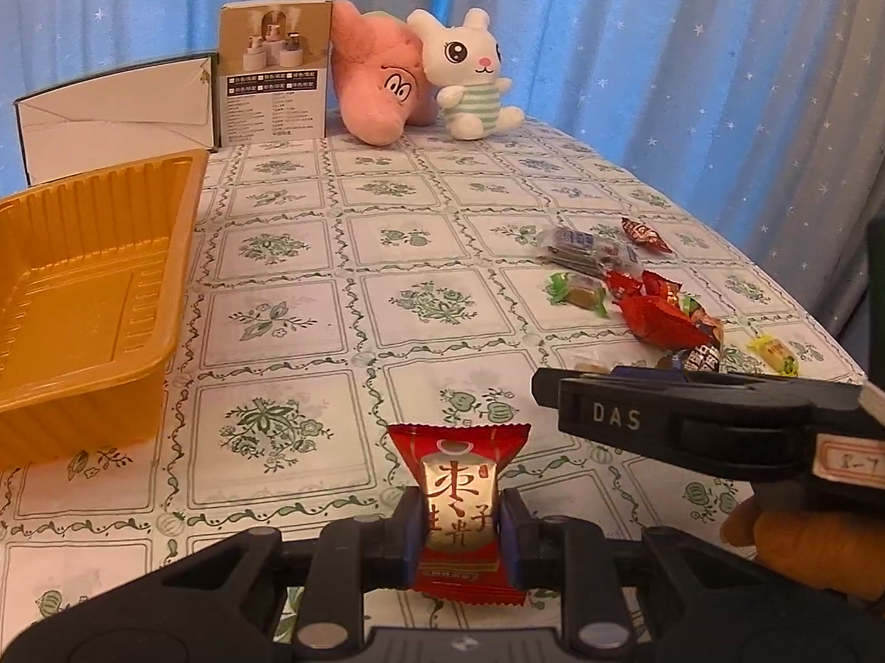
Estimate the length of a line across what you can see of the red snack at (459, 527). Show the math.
True span ≈ 5.8 cm
Edge pixels: (459, 427), (459, 601)
Apparent span = 601 - 427 = 174 px
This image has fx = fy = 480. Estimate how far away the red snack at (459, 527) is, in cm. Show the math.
Distance = focal length * true span / apparent span = 480 * 5.8 / 174 = 16.0 cm
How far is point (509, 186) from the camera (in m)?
0.46
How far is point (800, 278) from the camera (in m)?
0.99
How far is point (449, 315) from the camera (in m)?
0.29
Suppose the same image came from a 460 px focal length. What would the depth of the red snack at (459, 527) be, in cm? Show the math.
Distance = focal length * true span / apparent span = 460 * 5.8 / 174 = 15.3 cm
